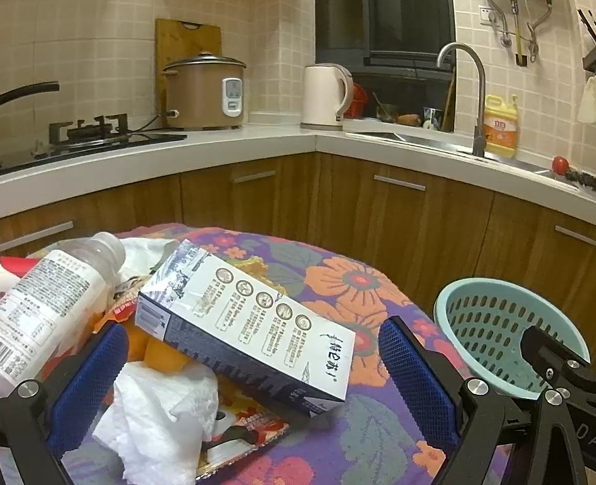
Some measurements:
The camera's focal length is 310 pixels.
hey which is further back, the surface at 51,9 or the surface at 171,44 the surface at 171,44
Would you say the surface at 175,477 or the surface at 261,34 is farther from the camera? the surface at 261,34
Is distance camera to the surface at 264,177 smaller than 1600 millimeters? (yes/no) yes
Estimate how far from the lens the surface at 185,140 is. approximately 597 millimeters
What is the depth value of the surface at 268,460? approximately 150 millimeters
